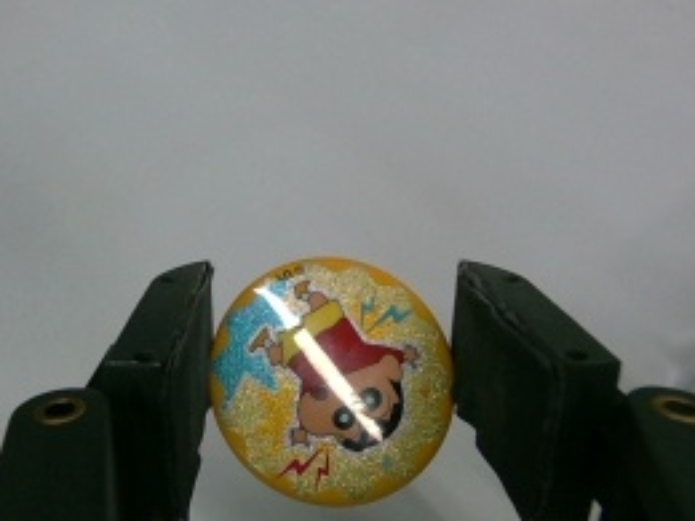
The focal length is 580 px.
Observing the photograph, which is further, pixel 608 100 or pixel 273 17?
pixel 273 17

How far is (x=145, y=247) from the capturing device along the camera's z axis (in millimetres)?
182

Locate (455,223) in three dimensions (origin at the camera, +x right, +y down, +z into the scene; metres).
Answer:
(0.034, -0.012, 0.193)

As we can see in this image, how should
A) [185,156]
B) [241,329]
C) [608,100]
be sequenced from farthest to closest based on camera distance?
1. [608,100]
2. [185,156]
3. [241,329]

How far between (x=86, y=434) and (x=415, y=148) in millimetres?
174

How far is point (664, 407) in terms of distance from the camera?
0.226 feet

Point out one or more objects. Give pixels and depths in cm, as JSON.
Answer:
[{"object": "round yellow badge", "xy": [330, 380], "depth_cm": 8.7}]

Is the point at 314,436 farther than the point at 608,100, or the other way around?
the point at 608,100

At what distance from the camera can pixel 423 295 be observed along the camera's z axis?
6.91 inches

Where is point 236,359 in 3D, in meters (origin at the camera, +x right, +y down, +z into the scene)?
(-0.017, 0.015, 0.088)

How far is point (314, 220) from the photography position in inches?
7.53

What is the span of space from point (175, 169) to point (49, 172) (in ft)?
0.152

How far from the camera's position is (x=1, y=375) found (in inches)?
6.02

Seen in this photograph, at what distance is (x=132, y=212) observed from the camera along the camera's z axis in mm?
190

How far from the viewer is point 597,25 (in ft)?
0.871

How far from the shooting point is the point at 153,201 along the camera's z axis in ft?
0.636

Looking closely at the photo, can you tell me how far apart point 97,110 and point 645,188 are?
0.202 m

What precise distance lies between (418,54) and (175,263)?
5.47 inches
